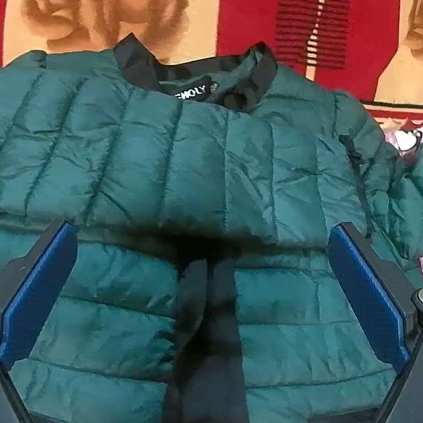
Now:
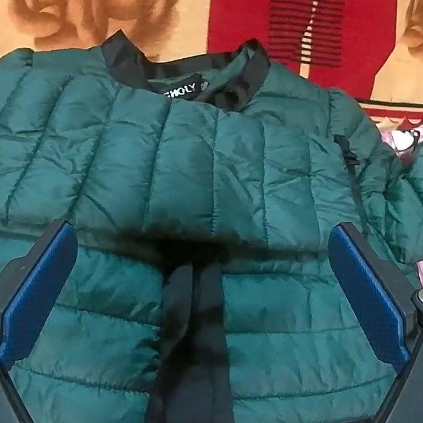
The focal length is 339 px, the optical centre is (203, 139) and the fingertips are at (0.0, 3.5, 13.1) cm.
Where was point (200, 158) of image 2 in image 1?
[212, 157]
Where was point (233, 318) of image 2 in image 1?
[246, 311]
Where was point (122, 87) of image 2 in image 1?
[135, 88]
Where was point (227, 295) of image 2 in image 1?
[240, 289]
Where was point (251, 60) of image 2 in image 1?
[259, 63]
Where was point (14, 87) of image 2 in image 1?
[29, 88]
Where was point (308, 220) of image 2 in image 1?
[316, 217]
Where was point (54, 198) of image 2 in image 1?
[72, 195]
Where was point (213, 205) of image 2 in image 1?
[225, 202]
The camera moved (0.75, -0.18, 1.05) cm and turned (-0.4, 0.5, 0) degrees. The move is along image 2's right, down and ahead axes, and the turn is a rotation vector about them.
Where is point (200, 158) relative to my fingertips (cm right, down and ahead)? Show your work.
Match in image 1: (212, 157)
Lens distortion: small
Without the rotation = (212, 157) rotated by (0.4, -0.5, 0) degrees = (209, 155)
Parallax in x = 209 − 200 = 9 px, too small to triangulate
Depth ≈ 27.3 cm
Right of the camera = (x − centre x) × depth ÷ focal length = (200 − 203) × 27.3 ÷ 339 = -0.2 cm
Down from the camera = (y − centre y) × depth ÷ focal length = (158 − 139) × 27.3 ÷ 339 = 1.5 cm
Offset = (right, down, depth) − fingertips = (-0.2, 1.5, 27.3) − (0.0, 3.5, 13.1) = (-0.2, -2.0, 14.2) cm
Would closing now pinch that exact spot? no
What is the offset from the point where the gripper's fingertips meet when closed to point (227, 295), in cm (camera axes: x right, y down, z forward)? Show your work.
Match in image 1: (240, 289)
Lens distortion: large, but it has little effect on this depth
Without the rotation = (240, 289) rotated by (0.4, -0.5, 0) degrees = (237, 286)
Parallax in x = 237 − 227 = 10 px
Pixels from centre = 237 − 203 = 34 px
Depth = (focal length × move right − pixels from centre × move ahead) ÷ parallax = (339 × 0.75 − 34 × 1.05) ÷ 10 = (254.25 − 35.7) ÷ 10 = 218.55 ÷ 10 = 21.9 cm
Right of the camera ≈ 1.7 cm
Down from the camera ≈ 10.9 cm
Offset = (right, down, depth) − fingertips = (1.7, 10.9, 21.9) − (0.0, 3.5, 13.1) = (1.7, 7.4, 8.8) cm
Would closing now pinch that exact spot? no
